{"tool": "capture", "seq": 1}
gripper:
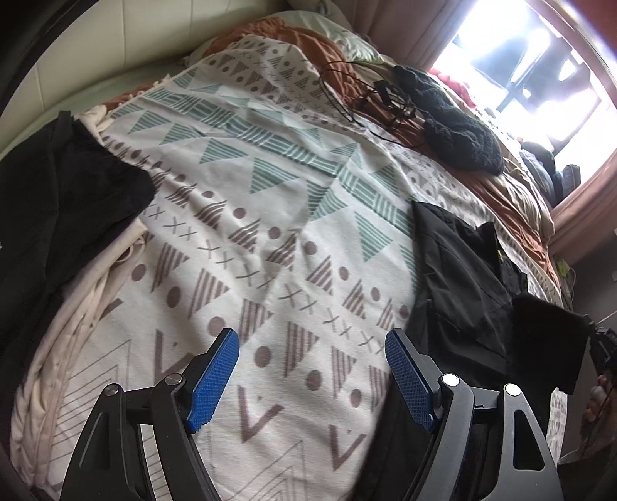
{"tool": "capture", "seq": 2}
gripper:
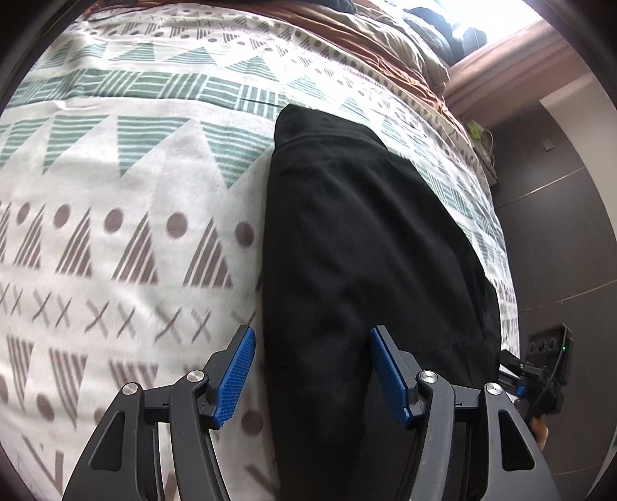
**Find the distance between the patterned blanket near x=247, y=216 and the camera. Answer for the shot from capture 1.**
24.6 centimetres

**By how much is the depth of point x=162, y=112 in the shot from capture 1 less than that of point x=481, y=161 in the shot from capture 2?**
78.7 centimetres

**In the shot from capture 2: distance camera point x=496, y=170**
116.2 centimetres

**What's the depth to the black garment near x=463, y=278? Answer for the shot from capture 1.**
31.3 centimetres

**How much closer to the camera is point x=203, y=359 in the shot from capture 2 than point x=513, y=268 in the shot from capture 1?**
34.5 centimetres

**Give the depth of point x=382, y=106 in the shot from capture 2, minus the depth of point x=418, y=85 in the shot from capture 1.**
-27.1 centimetres

